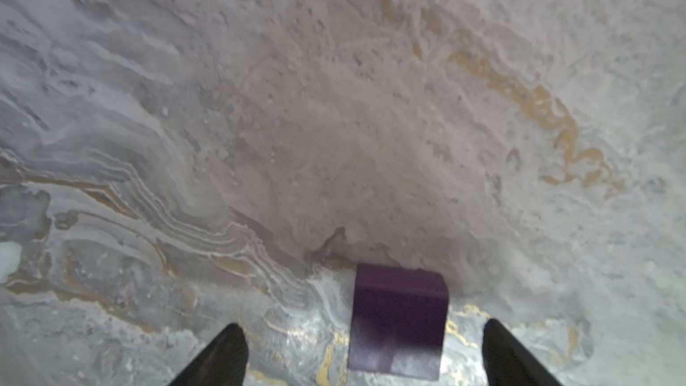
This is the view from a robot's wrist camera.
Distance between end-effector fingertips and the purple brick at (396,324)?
1.2 centimeters
